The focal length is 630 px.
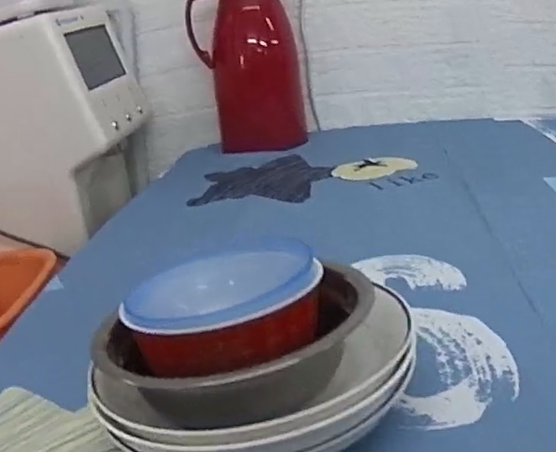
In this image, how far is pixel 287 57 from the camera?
3.108 feet

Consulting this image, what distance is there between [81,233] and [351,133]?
446 mm

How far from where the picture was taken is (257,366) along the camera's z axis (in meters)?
0.254

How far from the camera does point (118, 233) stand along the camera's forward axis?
69.5 centimetres

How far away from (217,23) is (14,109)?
326 mm

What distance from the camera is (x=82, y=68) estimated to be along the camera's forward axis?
2.851 ft

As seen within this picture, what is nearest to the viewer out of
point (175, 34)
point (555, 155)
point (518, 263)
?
point (518, 263)

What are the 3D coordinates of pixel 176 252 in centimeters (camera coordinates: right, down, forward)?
(-9.7, 2.3, 59.6)

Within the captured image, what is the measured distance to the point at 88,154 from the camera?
0.868 metres

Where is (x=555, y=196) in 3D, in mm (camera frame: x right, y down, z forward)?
(282, -37, 601)

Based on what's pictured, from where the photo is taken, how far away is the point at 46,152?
871 millimetres

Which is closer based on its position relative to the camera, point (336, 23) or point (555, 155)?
point (555, 155)

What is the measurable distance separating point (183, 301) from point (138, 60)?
840 millimetres

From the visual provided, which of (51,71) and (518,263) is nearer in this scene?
(518,263)

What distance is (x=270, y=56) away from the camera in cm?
93.0

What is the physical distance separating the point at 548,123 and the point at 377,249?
57.4 centimetres

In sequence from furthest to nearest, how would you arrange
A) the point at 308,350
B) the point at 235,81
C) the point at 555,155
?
the point at 235,81 > the point at 555,155 > the point at 308,350

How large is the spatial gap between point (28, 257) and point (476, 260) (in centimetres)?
68.9

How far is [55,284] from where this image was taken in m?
0.580

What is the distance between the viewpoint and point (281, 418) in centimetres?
24.9

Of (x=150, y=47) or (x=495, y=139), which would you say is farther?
(x=150, y=47)

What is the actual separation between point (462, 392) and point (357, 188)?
40.6cm

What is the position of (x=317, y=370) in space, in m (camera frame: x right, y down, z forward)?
(0.016, 0.062, 0.267)
